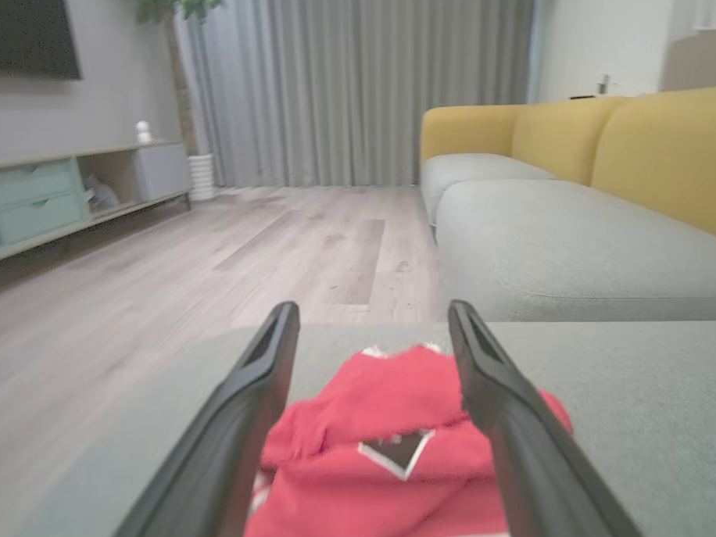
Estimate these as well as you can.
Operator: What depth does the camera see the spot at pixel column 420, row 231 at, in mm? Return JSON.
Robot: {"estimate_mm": 2154}
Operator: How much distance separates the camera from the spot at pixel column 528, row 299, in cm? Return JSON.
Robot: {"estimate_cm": 61}
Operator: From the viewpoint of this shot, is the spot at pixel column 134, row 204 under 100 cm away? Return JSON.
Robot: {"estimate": false}
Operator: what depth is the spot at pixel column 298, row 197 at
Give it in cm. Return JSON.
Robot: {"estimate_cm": 323}
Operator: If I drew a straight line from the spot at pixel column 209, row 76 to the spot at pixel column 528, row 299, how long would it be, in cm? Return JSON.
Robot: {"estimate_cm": 381}
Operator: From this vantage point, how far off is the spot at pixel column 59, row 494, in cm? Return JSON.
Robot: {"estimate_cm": 26}
